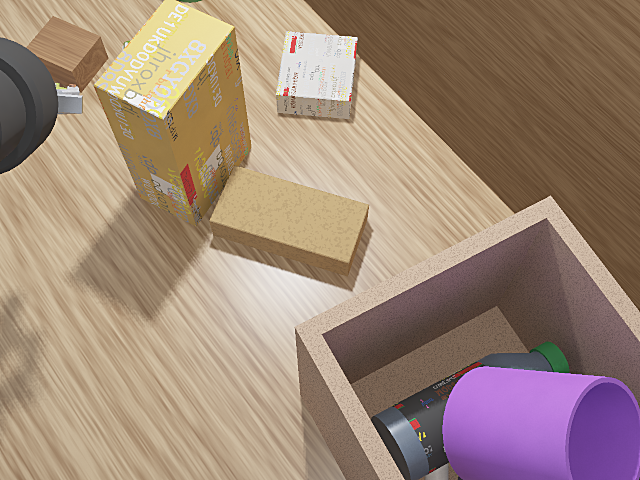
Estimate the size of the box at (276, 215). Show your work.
Real span ≈ 13.0 cm
Edges: (219, 198), (359, 240)
Span in the image = √((359 - 219)² + (240 - 198)²) = 146 px
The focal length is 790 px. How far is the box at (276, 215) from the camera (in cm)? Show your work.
Depth = focal length × real span / span in the image = 790 × 13.0 / 146 = 70.3 cm
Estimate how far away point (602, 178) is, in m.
1.17
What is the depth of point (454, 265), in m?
0.52
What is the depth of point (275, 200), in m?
0.70
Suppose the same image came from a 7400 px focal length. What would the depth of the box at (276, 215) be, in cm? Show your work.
Depth = focal length × real span / span in the image = 7400 × 13.0 / 146 = 658.9 cm
